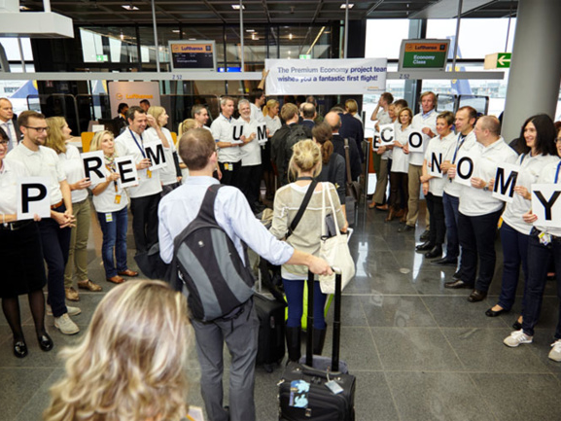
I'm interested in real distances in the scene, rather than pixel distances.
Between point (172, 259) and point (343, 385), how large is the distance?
114 centimetres

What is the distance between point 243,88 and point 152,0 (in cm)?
496

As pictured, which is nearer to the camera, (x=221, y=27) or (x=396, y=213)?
(x=396, y=213)

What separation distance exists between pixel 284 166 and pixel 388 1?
5.15 metres

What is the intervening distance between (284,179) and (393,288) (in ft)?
6.96

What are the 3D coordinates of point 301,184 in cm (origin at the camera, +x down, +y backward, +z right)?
(-19, -298, 15)

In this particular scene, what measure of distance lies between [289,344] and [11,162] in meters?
2.67

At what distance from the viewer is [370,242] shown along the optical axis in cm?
629

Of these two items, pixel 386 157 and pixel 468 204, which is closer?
pixel 468 204

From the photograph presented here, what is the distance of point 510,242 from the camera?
3929 mm

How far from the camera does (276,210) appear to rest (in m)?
2.99

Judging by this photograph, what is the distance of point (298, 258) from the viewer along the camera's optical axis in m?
2.30

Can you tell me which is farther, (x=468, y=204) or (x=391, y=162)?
(x=391, y=162)

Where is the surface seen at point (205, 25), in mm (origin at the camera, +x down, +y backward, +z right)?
(-5439, -12254, -2205)

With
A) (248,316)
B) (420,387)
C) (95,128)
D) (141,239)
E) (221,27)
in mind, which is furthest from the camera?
(221,27)

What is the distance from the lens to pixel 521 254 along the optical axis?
3.82 m

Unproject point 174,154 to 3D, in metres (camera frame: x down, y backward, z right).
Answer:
(-0.78, -5.73, -1.46)

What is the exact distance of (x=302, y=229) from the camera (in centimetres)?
303

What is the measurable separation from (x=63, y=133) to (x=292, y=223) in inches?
104

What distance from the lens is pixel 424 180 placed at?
17.7 ft

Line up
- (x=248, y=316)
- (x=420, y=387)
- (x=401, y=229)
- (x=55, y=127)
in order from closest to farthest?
(x=248, y=316), (x=420, y=387), (x=55, y=127), (x=401, y=229)

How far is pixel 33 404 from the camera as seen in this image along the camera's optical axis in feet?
9.73

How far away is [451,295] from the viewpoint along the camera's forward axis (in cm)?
468
